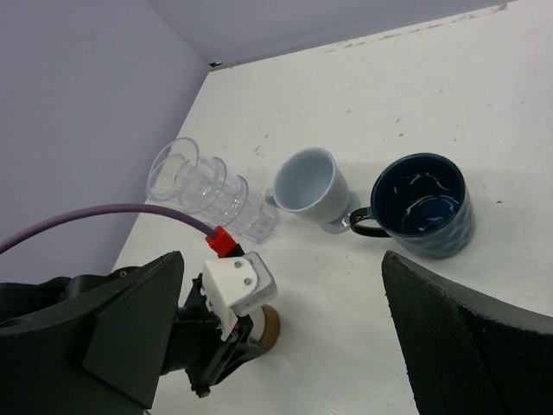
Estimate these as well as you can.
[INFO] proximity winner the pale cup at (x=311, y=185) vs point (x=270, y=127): The pale cup at (x=311, y=185).
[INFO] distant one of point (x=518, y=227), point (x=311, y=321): Point (x=311, y=321).
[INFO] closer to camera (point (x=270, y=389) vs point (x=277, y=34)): Point (x=270, y=389).
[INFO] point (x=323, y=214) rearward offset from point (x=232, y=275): 0.118 m.
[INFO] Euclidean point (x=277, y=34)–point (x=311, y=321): 0.589 m.
